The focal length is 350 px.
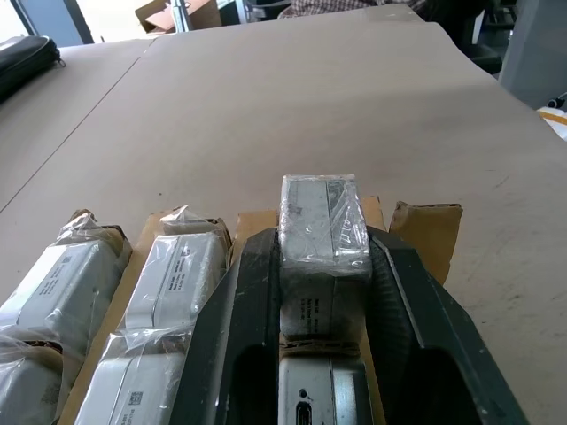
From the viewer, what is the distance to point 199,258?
11.9 centimetres

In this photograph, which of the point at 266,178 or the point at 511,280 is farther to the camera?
the point at 266,178

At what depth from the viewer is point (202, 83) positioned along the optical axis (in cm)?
36.7

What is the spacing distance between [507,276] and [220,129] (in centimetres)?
22.2

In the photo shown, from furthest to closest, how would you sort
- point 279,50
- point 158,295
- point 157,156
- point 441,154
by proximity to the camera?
point 279,50, point 157,156, point 441,154, point 158,295

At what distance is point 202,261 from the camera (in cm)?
11.8

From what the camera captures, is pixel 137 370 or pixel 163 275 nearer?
pixel 137 370

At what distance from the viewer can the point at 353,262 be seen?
0.07 meters

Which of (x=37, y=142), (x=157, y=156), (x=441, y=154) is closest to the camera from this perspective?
(x=441, y=154)

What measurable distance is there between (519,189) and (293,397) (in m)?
0.18

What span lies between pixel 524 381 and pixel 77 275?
160 mm

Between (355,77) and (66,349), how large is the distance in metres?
0.31

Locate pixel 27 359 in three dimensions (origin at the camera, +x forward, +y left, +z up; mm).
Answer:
(101, 75, -42)

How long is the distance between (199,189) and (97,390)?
150 mm

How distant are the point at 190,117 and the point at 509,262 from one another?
26.4 cm

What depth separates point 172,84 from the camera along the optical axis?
377mm

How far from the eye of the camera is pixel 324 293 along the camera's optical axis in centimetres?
7.8

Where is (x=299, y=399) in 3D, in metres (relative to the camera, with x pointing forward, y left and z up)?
(0.079, -0.004, -0.042)

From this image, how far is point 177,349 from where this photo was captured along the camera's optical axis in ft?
0.32

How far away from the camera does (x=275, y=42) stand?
44.0 cm

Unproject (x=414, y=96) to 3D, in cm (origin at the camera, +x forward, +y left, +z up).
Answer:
(28.6, -10.8, 10.0)

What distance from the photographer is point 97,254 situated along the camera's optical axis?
0.13 metres

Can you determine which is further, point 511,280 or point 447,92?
point 447,92
